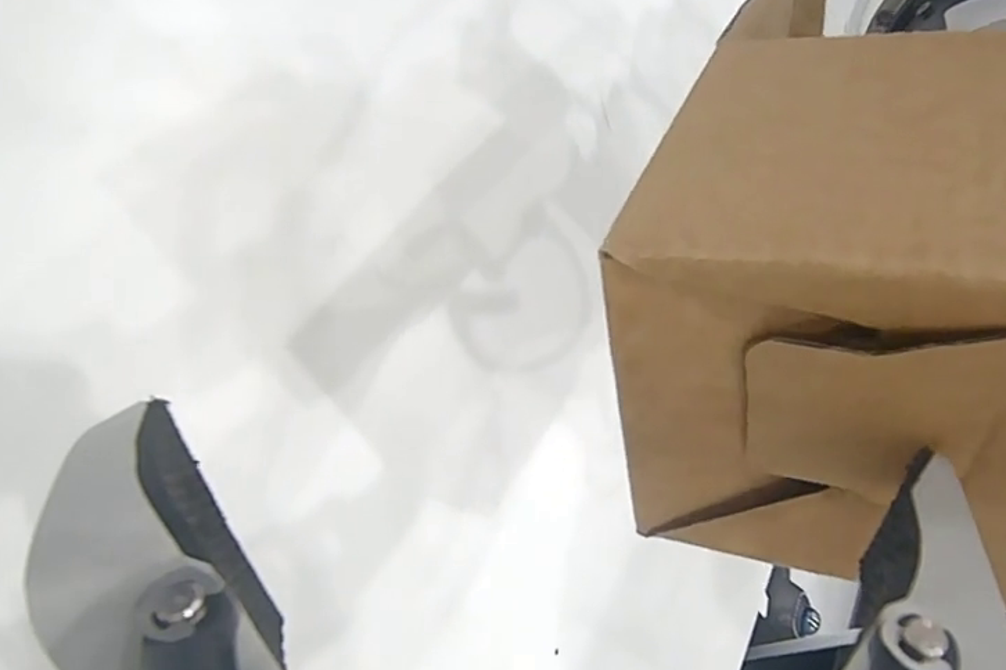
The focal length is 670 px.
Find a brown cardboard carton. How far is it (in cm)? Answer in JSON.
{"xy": [869, 251], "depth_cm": 8.8}
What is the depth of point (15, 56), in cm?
16.3
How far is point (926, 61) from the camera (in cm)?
11.1
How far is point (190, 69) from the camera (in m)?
0.195
